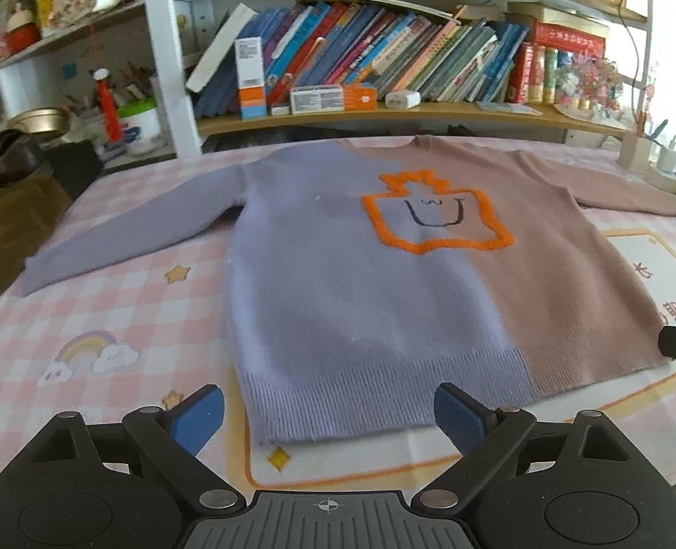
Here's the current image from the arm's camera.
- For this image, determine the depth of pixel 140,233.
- approx. 38.7 cm
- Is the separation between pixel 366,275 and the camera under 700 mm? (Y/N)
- Y
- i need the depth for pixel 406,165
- approx. 47.7 cm
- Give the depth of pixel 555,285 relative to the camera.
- approx. 28.0 cm
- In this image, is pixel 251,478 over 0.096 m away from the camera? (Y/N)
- Y
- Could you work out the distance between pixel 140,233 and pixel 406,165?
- approx. 34.1 cm
